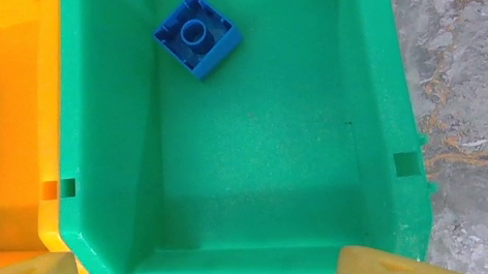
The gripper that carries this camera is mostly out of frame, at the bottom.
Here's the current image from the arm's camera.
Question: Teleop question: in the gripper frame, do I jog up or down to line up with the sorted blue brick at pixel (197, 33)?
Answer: Move the gripper up.

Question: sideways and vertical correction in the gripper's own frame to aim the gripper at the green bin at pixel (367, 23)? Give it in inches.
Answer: You'd move 2.0 inches right and 1.8 inches up.

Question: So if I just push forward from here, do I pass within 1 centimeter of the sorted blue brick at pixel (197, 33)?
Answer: no

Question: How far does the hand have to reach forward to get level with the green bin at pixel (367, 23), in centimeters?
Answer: Roughly 5.6 centimeters.

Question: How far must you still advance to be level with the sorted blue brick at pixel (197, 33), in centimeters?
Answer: 13.8 centimeters in the pointing direction.

